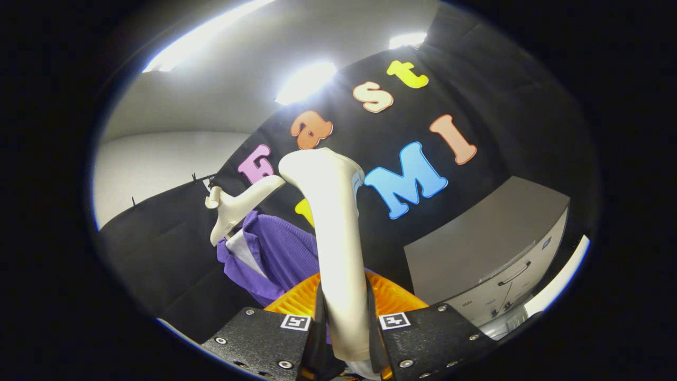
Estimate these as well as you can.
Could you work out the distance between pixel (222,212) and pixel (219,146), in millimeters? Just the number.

2343

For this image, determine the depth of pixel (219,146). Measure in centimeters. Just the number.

195.0

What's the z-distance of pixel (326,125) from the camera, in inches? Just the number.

32.8

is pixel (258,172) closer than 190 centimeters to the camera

Yes

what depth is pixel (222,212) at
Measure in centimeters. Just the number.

38.0

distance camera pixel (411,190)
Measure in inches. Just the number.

31.8

